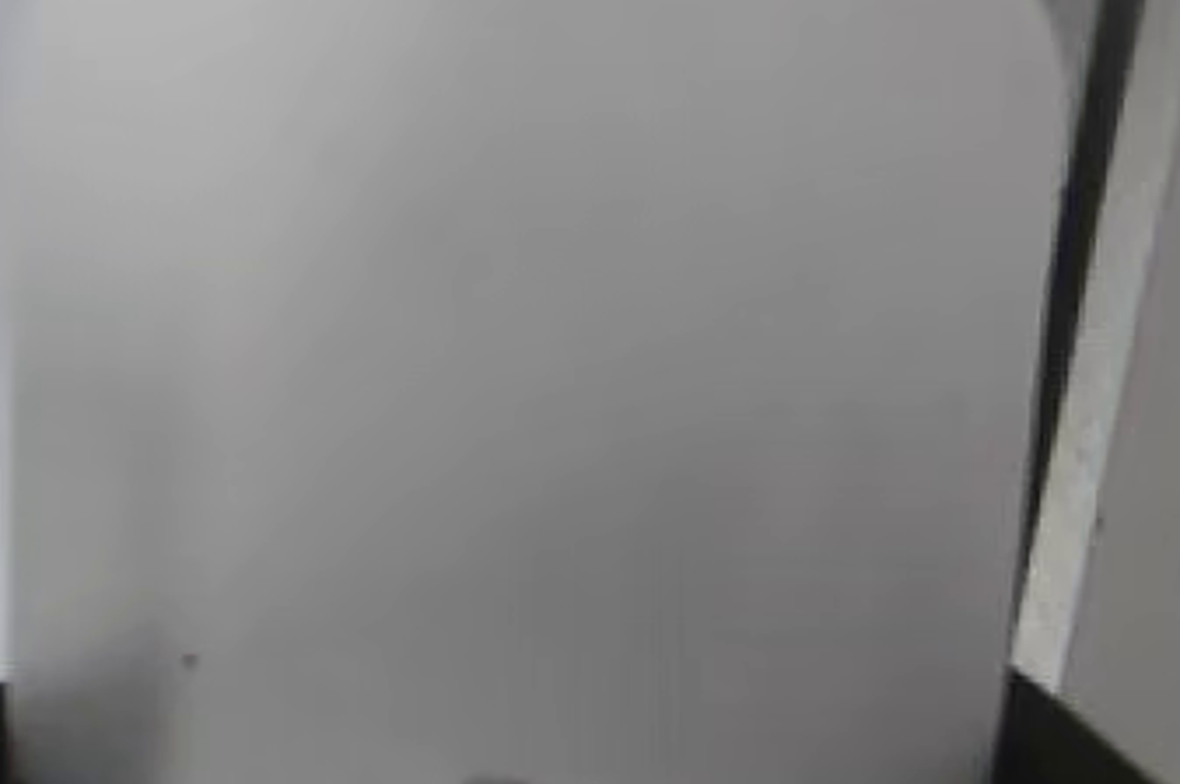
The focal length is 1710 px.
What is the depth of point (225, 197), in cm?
10.3
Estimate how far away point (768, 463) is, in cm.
10.4
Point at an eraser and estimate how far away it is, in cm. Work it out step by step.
Pixel: (509, 351)
Edge pixels: (16, 576), (1010, 582)
Span in pixels = √((1010 - 16)² + (582 - 576)²) = 994 px
Actual span ≈ 6.2 cm
Depth = focal length · actual span / span in pixels = 1710 · 6.2 / 994 = 10.7 cm
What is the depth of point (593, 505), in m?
0.10
